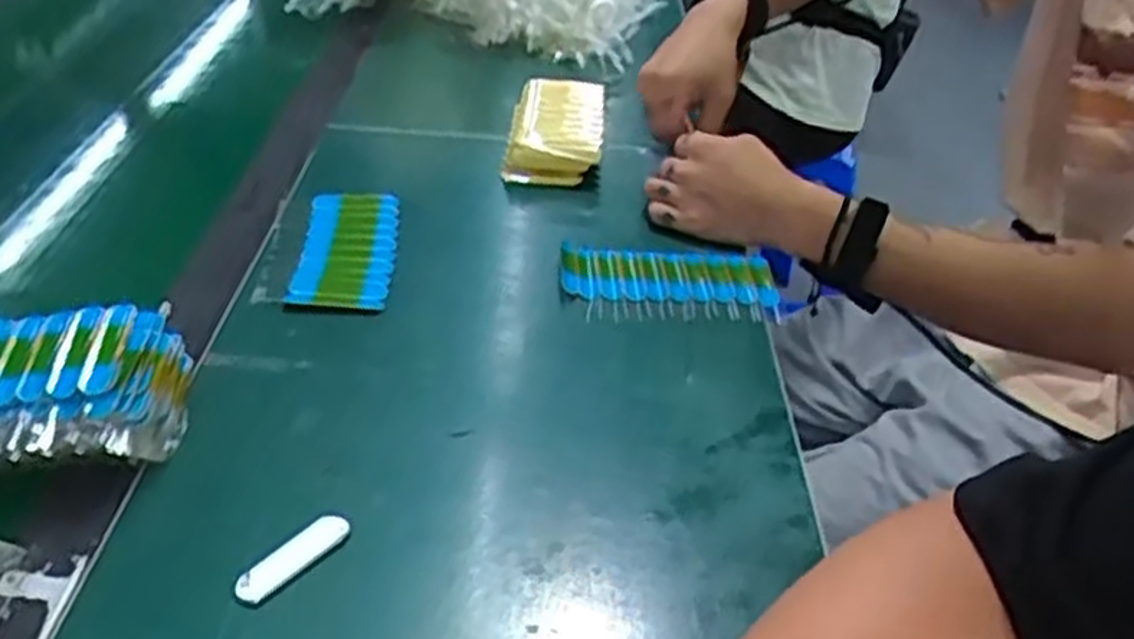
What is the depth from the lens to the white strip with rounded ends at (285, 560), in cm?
46.1
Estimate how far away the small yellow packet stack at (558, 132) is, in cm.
86.3
